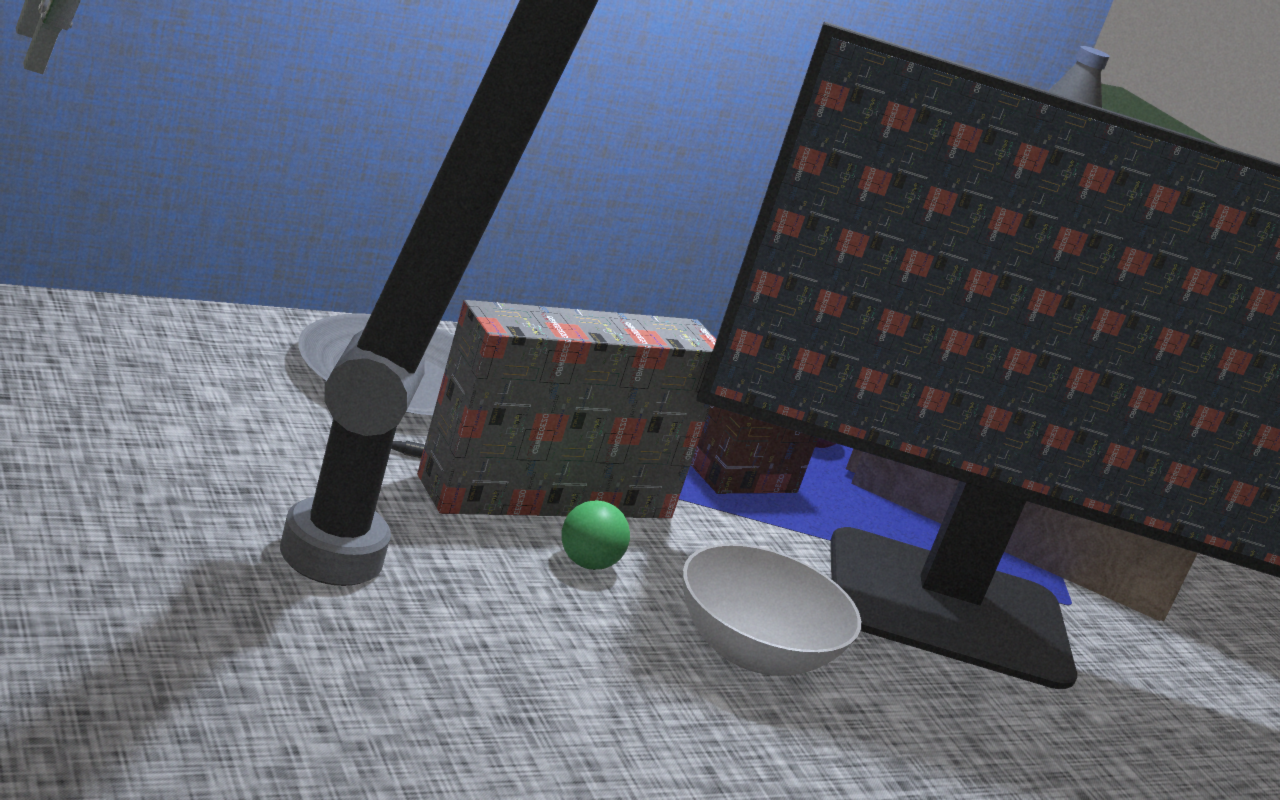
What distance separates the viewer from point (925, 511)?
1.727m

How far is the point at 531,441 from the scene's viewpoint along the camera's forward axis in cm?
146.7

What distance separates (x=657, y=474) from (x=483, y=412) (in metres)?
0.188

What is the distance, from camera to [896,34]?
2.181 metres

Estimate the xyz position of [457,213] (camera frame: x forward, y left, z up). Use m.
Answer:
(1.214, 0.126, 0.128)

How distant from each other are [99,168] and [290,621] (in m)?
0.786

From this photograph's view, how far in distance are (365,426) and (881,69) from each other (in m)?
0.488

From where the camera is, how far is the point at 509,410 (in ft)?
4.732

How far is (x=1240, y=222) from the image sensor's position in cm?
140.4

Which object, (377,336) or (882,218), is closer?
(377,336)

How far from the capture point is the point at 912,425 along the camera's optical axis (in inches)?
59.02

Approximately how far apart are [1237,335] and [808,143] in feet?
1.270

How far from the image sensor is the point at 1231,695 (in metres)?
1.584

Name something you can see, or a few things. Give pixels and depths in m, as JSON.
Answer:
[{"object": "monitor", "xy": [1011, 332], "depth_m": 1.458}, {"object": "box", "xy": [565, 411], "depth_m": 1.466}]

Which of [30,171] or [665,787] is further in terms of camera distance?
[30,171]

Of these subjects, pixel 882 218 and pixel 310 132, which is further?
pixel 310 132

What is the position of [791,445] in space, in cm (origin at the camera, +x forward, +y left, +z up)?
(165.7, -14.2, -4.3)

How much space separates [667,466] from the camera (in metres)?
1.542
